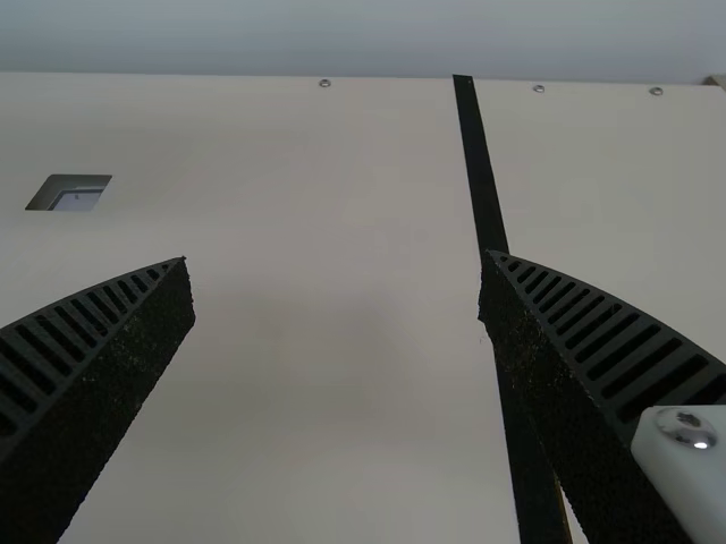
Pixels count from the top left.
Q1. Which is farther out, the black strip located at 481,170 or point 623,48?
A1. point 623,48

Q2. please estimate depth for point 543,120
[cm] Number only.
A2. 49

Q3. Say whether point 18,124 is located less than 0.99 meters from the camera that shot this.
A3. yes

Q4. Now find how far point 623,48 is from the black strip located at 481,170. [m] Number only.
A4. 0.30

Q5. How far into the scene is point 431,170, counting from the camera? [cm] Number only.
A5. 44

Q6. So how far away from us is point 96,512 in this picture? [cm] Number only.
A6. 25

